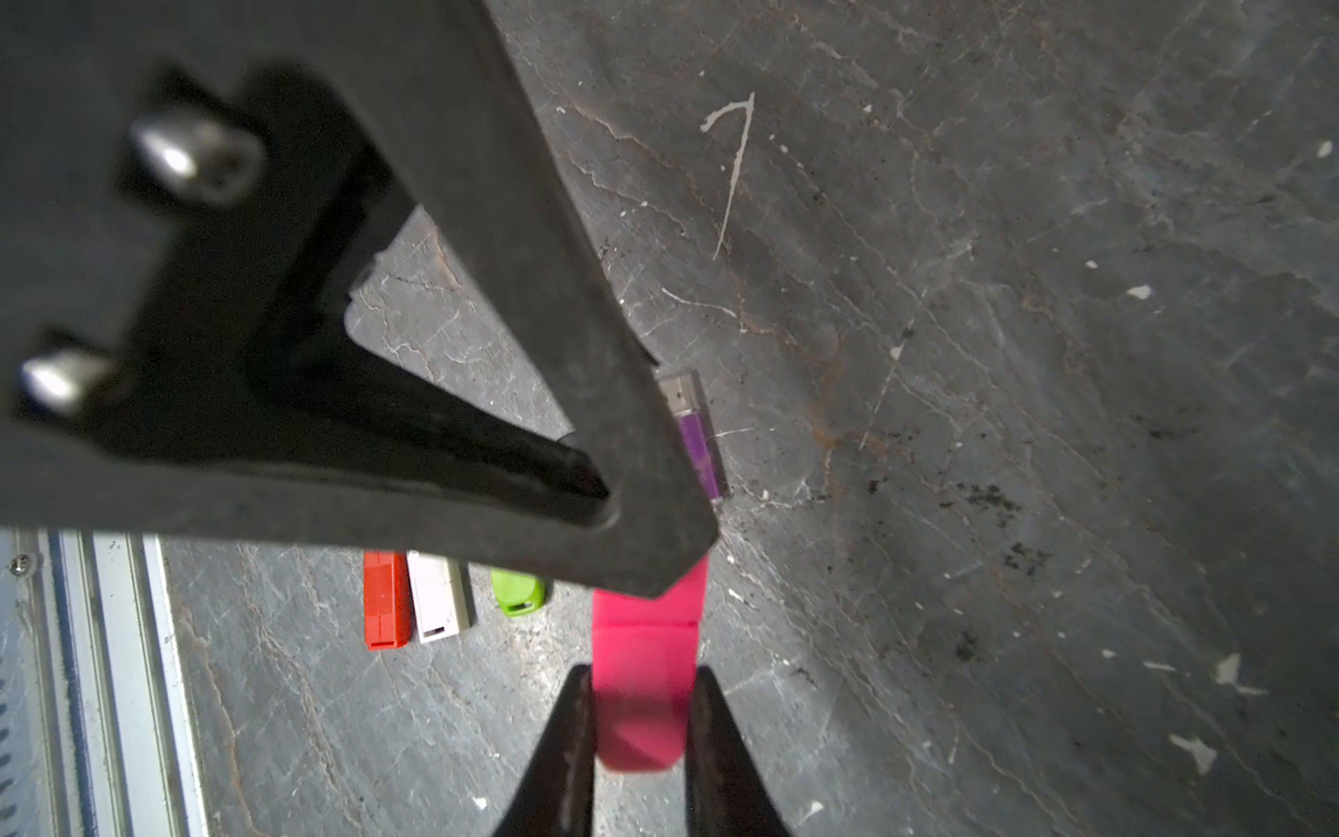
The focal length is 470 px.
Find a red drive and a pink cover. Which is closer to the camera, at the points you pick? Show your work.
Red drive: pixel (388, 623), depth ~ 18.9 cm
Pink cover: pixel (644, 632), depth ~ 8.3 cm
Comparison: 8.3 < 18.9
Answer: pink cover
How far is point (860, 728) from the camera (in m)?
0.159
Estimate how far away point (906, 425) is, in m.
0.170
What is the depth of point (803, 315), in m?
0.182
